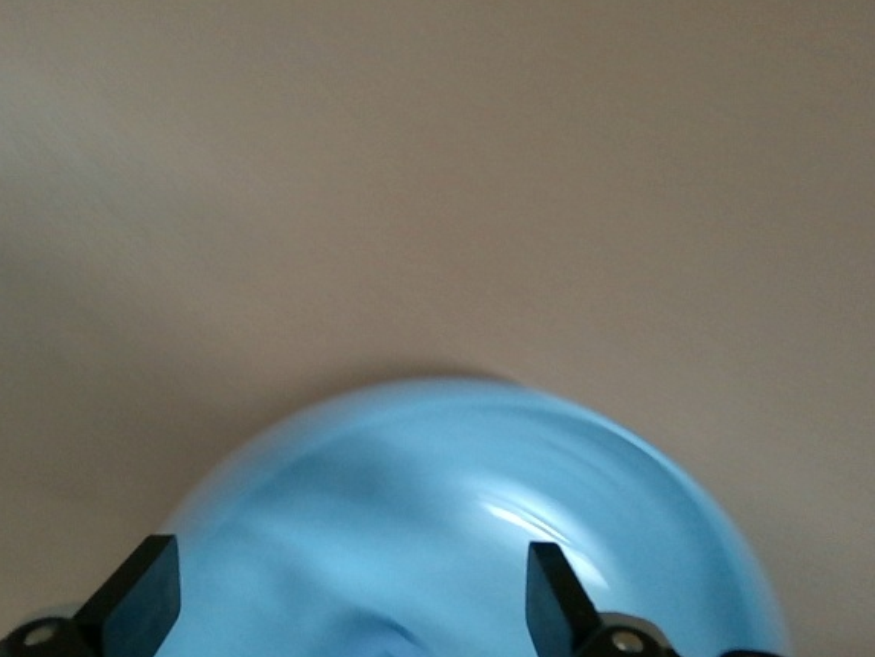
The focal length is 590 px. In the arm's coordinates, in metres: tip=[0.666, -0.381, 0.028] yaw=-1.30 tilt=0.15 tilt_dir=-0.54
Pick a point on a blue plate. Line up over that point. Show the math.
Blue plate: pixel (353, 544)
Going straight down, the gripper lands at: (350, 540)
Error right in the image ≈ 0.001 m
Error up in the image ≈ -0.001 m
Image right, in the arm's axes = (cos(yaw), sin(yaw)) = (cos(-1.30), sin(-1.30)) = (0.267, -0.964)
Image up, in the arm's axes = (-sin(yaw), cos(yaw)) = (0.964, 0.267)
Move = error right × image right + error up × image up = 0.001 × (0.267, -0.964) + (-0.001) × (0.964, 0.267) = (-0.001, -0.001) m
New position = tip + move = (0.666, -0.381) + (-0.001, -0.001) = (0.665, -0.382) m
Distance to move = √((-0.001)² + (-0.001)²) = 0.001 m
Already lined up (within 0.02 m)? 0.001 < 0.02, so yes
